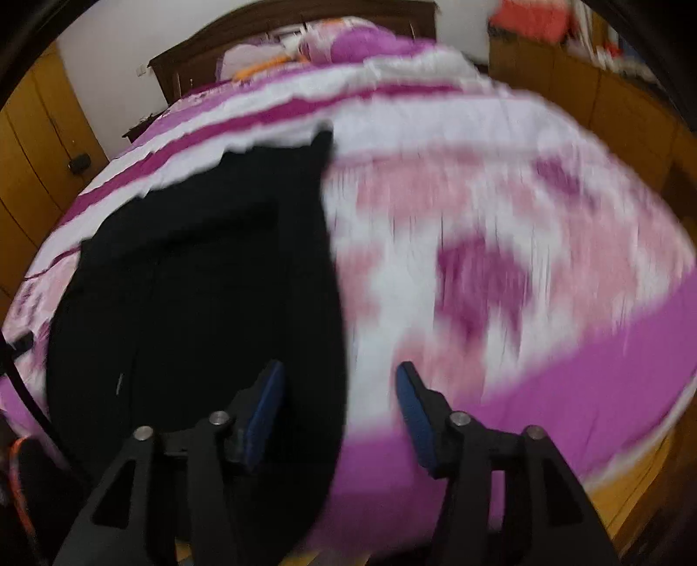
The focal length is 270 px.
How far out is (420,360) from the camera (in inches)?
5.61

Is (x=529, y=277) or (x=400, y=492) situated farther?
(x=529, y=277)

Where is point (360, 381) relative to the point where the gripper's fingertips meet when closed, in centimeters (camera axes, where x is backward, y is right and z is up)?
(-1.5, 1.2, -1.0)

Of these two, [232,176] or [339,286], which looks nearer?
[339,286]

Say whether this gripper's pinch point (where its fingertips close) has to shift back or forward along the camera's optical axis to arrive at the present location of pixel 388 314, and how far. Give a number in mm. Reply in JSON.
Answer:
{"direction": "forward", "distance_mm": 33}

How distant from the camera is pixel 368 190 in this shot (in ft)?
0.741

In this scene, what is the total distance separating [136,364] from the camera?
16.2cm

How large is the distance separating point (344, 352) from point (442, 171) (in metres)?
0.198

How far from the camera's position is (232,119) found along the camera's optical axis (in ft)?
1.476

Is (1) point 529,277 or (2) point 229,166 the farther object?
(2) point 229,166

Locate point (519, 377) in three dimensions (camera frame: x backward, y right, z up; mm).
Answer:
(-124, 106, -46)

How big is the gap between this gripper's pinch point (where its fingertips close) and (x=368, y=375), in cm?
2.4

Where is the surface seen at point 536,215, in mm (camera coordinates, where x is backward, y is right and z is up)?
(-185, 182, 75)

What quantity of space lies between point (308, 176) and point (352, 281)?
118 millimetres

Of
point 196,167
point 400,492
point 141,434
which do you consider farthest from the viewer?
point 196,167

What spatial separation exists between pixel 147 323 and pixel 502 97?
2.080 ft

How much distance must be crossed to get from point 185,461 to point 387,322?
130mm

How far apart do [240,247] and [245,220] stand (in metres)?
0.029

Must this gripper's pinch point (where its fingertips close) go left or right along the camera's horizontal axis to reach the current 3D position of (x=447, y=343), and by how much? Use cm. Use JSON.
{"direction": "right", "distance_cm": 6.3}

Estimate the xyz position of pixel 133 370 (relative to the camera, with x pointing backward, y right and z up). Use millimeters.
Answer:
(-160, -160, -57)

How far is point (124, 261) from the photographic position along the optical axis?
0.223 m

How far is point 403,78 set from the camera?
46.3 centimetres

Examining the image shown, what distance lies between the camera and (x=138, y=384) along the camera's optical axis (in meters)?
0.153

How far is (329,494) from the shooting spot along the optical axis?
0.115 m

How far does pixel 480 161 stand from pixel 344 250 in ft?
0.634

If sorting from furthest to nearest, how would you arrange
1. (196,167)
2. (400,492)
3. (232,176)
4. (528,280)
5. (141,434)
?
(196,167), (232,176), (528,280), (400,492), (141,434)

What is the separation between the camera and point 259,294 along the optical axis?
175 millimetres
